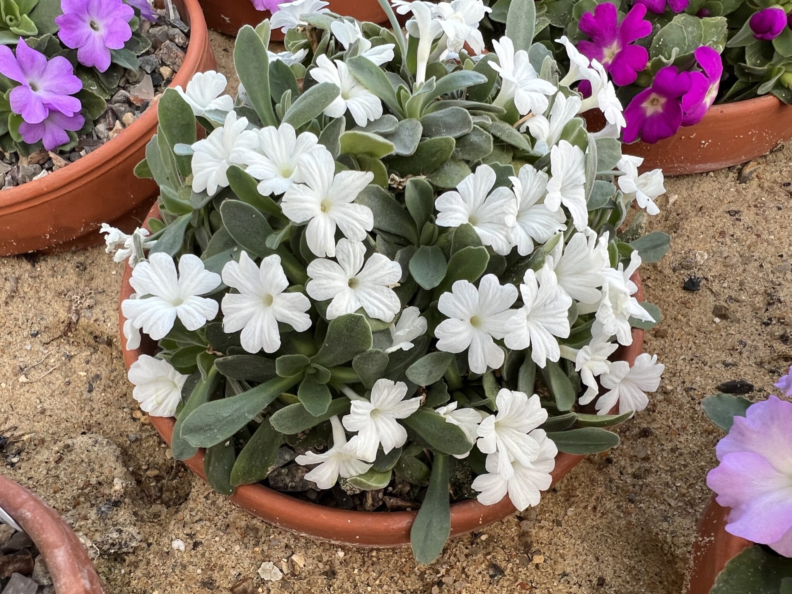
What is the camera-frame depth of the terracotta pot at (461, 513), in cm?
19.6
